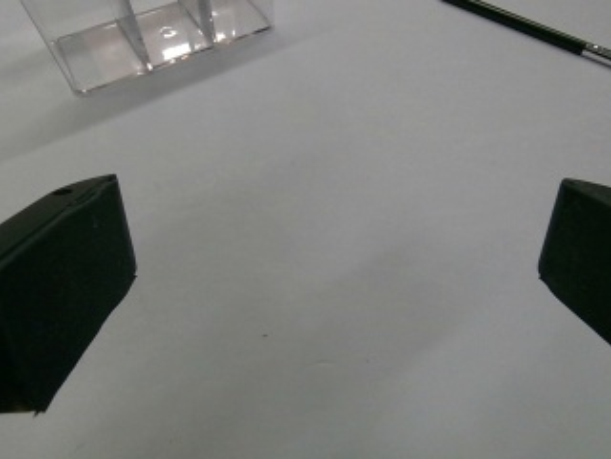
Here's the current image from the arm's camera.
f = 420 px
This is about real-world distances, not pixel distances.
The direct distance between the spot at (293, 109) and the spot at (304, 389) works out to 0.145 metres.
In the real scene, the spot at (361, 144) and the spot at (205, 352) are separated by 0.127 metres, point to point.
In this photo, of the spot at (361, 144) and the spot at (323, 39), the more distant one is the spot at (323, 39).
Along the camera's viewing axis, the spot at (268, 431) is 0.146 metres out.
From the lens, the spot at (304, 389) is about 0.153 metres away.
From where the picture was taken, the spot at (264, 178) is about 0.203 metres away.
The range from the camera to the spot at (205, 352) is 0.159 metres.
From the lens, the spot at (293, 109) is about 0.228 metres away.
